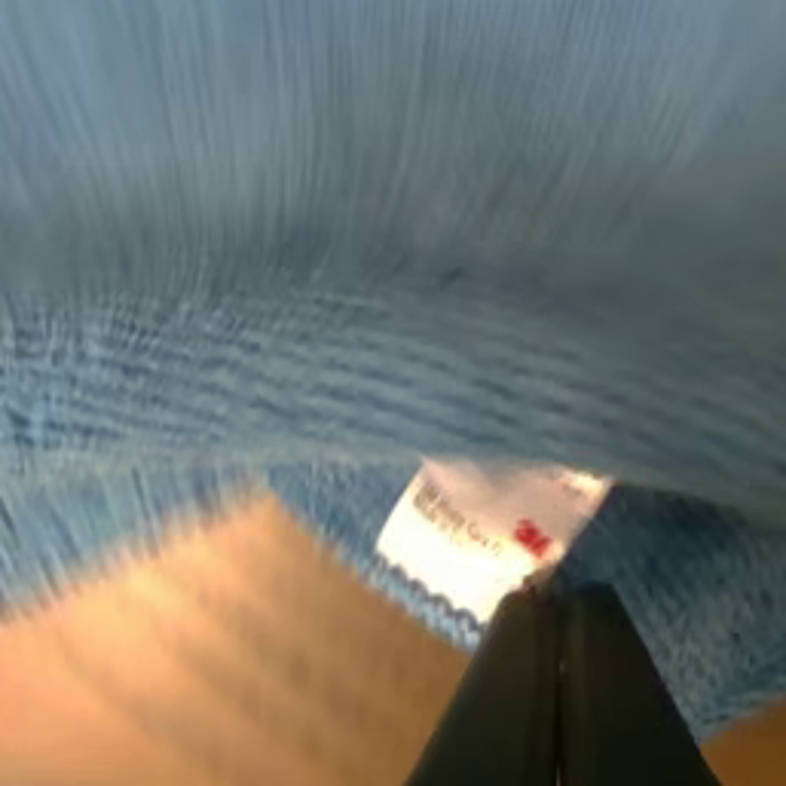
Would a 0.01 metres slot accommodate the small white tag located at [487, 518] widthwise? (Y/N) Answer: N
